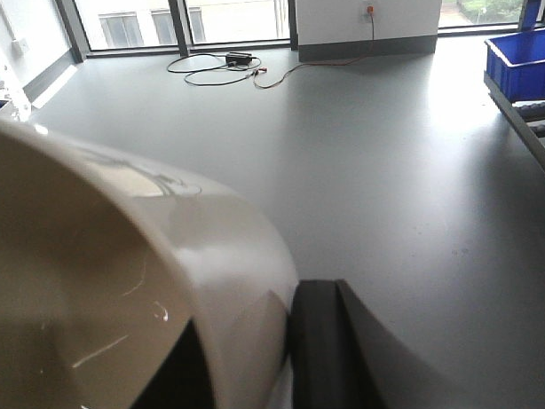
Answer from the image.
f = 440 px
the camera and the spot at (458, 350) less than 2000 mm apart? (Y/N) Y
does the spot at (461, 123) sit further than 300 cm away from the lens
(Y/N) N
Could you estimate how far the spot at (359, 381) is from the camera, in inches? 3.2
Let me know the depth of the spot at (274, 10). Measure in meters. 3.117
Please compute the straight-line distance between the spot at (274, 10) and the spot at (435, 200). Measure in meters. 2.080
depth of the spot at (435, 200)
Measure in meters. 1.675
